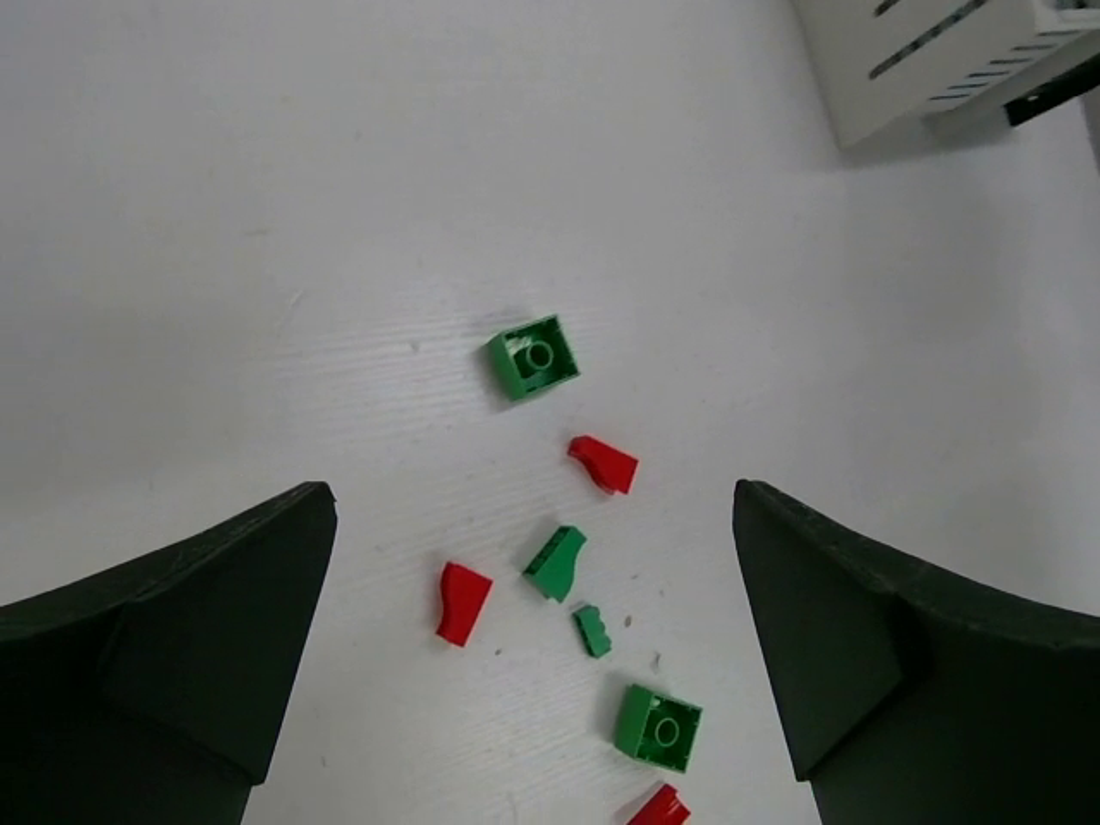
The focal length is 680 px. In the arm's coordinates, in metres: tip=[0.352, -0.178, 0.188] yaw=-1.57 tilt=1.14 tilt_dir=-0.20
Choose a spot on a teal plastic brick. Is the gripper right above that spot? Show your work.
Teal plastic brick: pixel (655, 729)
Spot straight below the gripper: (390, 531)
Error right in the picture ≈ 0.127 m
Error up in the picture ≈ -0.092 m
Picture right, in the arm's axes = (cos(yaw), sin(yaw)) = (cos(-1.57), sin(-1.57)) = (0.001, -1.000)
Picture up, in the arm's axes = (-sin(yaw), cos(yaw)) = (1.000, 0.001)
Move = error right × picture right + error up × picture up = 0.127 × (0.001, -1.000) + (-0.092) × (1.000, 0.001) = (-0.092, -0.127) m
New position = tip + move = (0.352, -0.178) + (-0.092, -0.127) = (0.260, -0.305) m
Length of the move = √((-0.092)² + (-0.127)²) = 0.157 m
Lined up (within 0.02 m)? 0.157 ≥ 0.02, so no
